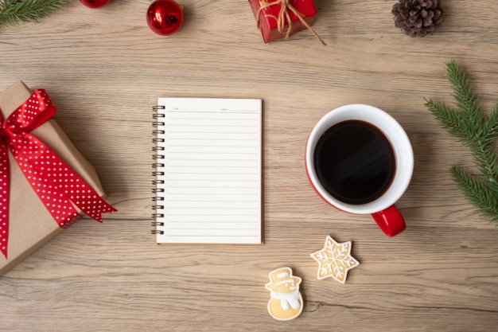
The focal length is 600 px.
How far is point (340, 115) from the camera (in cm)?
55.2
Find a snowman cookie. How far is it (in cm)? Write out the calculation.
Location: (284, 294)
Edge pixels: (282, 267), (286, 319)
Span in the image = √((286 - 282)² + (319 - 267)²) = 52 px
Physical span ≈ 5.1 cm
Distance = focal length · physical span / span in the image = 600 · 5.1 / 52 = 58.8 cm
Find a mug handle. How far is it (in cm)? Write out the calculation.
Location: (390, 220)
Edge pixels: (376, 212), (402, 230)
Span in the image = √((402 - 376)² + (230 - 212)²) = 32 px
Physical span ≈ 2.9 cm
Distance = focal length · physical span / span in the image = 600 · 2.9 / 32 = 54.4 cm
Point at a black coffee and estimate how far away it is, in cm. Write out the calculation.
Location: (355, 162)
Edge pixels: (334, 125), (375, 199)
Span in the image = √((375 - 334)² + (199 - 125)²) = 85 px
Physical span ≈ 8.0 cm
Distance = focal length · physical span / span in the image = 600 · 8.0 / 85 = 56.5 cm
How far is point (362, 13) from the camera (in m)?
0.608
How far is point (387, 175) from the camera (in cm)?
57.0
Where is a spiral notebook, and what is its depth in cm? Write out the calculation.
Location: (208, 171)
Edge pixels: (204, 98), (209, 243)
Span in the image = √((209 - 204)² + (243 - 98)²) = 145 px
Physical span ≈ 14.4 cm
Distance = focal length · physical span / span in the image = 600 · 14.4 / 145 = 59.6 cm
